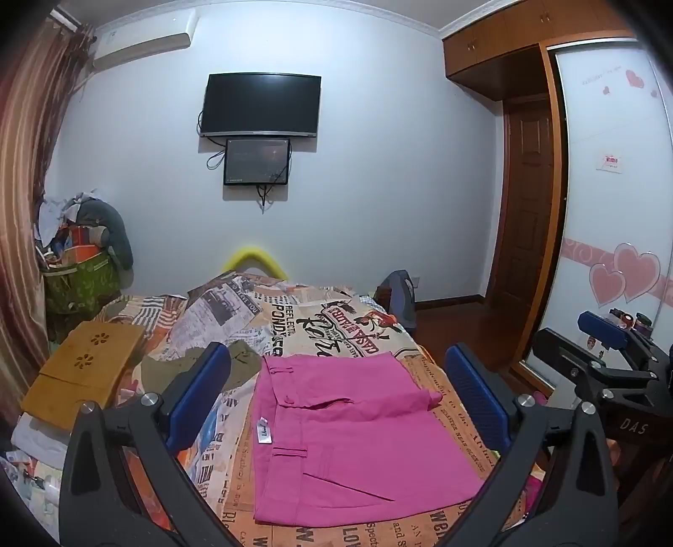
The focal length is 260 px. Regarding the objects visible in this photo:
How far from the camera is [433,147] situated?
5.752 ft

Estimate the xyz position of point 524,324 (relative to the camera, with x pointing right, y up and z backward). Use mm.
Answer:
(1589, -455, -1750)

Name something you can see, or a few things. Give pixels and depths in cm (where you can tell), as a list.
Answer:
- olive garment (177,365): 53.6 cm
- wooden lap tray (84,370)
- newspaper-print cover (319,323): 79.1 cm

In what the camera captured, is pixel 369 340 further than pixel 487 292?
No

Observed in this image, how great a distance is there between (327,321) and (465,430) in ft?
1.711

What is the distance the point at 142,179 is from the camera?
125.5 centimetres

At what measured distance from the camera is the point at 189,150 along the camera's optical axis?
1312 mm

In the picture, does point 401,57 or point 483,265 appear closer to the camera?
point 401,57

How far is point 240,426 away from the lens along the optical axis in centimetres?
33.9

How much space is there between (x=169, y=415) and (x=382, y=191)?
1836 millimetres

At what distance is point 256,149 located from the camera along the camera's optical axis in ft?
4.506

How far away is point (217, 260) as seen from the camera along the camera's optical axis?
1569mm

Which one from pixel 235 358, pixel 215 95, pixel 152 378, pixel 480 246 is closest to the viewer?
pixel 152 378

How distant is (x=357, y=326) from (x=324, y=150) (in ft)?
4.112

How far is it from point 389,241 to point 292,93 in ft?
4.088

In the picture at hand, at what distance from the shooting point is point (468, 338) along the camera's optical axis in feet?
5.642

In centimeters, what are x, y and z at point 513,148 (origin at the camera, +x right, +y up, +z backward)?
(158.9, 110.6, -173.9)

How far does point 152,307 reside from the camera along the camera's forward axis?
907 millimetres
